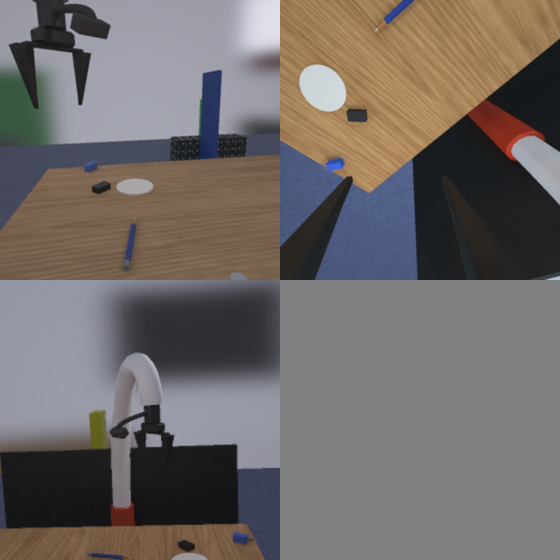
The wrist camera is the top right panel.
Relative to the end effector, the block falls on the left.
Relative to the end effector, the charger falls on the left.
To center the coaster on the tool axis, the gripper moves eighteen centimetres to the left and five centimetres up.
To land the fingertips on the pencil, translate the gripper one centimetre to the left, seventeen centimetres up and twenty-two centimetres forward.
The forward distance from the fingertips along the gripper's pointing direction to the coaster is twenty-two centimetres.
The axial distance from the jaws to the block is twenty-one centimetres.
